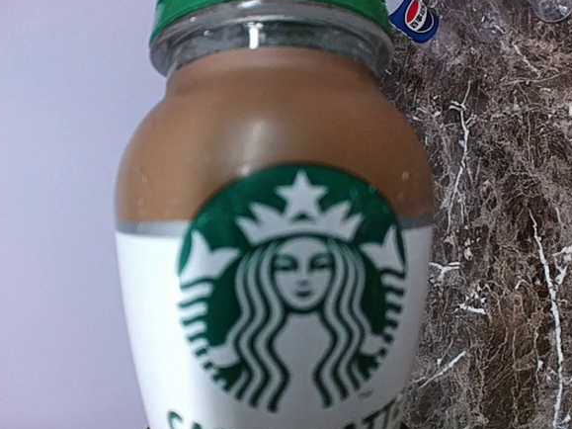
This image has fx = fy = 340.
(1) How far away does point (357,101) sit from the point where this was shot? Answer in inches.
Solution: 2.1 inches
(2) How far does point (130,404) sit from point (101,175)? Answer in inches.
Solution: 16.9 inches
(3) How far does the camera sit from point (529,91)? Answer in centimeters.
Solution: 34.2 centimeters
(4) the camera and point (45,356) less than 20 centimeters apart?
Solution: no
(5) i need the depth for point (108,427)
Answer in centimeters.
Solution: 48.3 centimeters
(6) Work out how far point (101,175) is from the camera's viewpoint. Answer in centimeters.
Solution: 54.5 centimeters
